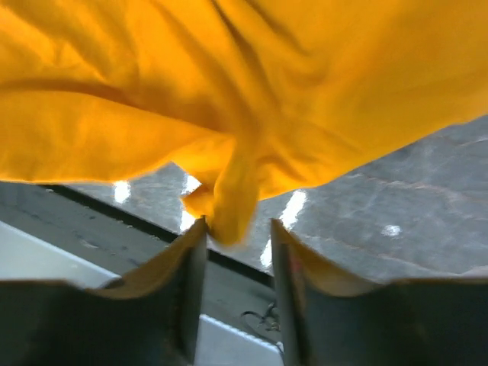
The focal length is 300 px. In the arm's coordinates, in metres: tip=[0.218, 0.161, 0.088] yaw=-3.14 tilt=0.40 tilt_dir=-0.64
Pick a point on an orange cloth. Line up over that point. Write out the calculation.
Orange cloth: at (268, 97)
Going straight down, the gripper lands at: (256, 189)
Gap right in the picture ≈ -0.003 m
Gap up in the picture ≈ 0.043 m
Picture right, in the arm's axes = (cos(yaw), sin(yaw)) = (cos(-3.14), sin(-3.14)) = (-1.000, -0.002)
Picture up, in the arm's axes = (-sin(yaw), cos(yaw)) = (0.002, -1.000)
Move = gap right × picture right + gap up × picture up = -0.003 × (-1.000, -0.002) + 0.043 × (0.002, -1.000) = (0.003, -0.043) m
New position = tip + move = (0.218, 0.161) + (0.003, -0.043) = (0.221, 0.118) m
Length of the move = √(0.003² + (-0.043)²) = 0.043 m
Already lined up (within 0.02 m)? 0.043 ≥ 0.02, so no
